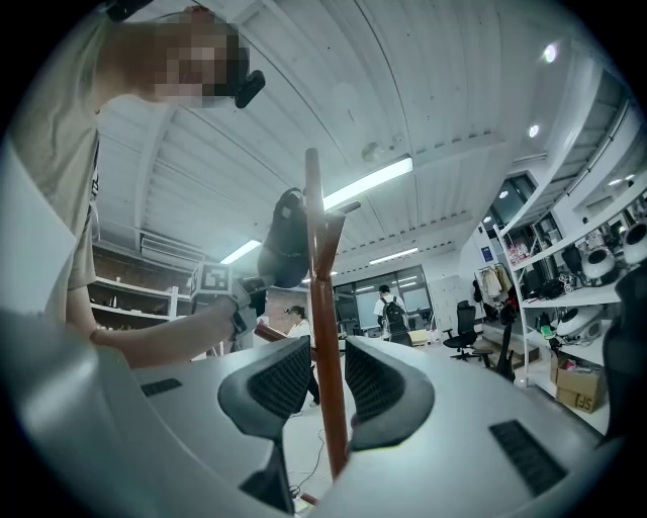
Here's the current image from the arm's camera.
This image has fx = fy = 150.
Query: Under 0.9 ft from the camera, the coat stand at (x=321, y=303)?
Result: Yes
Query: Under 30 ft from the camera, the point at (x=301, y=294)?
Result: Yes
Query: Under 10 ft from the camera, the point at (x=326, y=206)?
Result: Yes
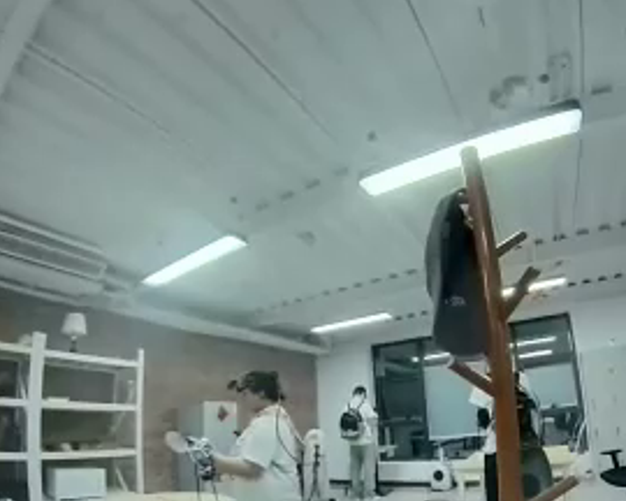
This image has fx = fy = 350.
Query: Under 24 ft from the camera, the point at (x=418, y=235)?
Result: Yes
Query: Under 8.6 ft from the camera, the point at (x=427, y=376)?
Result: No
Query: Under 3 ft from the camera, the stand at (x=492, y=339)?
Result: Yes
